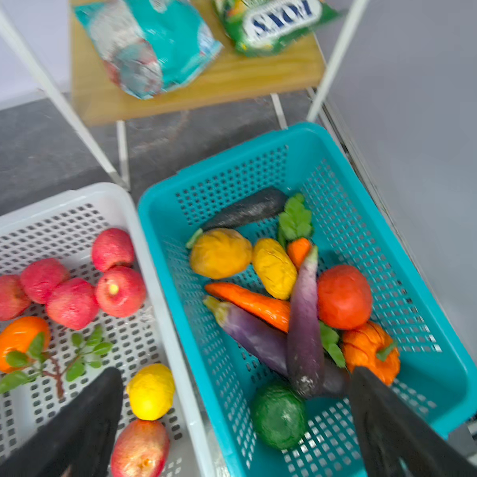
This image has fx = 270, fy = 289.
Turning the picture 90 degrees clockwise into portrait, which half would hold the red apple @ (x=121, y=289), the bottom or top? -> Top
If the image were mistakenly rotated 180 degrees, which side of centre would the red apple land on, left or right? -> Right
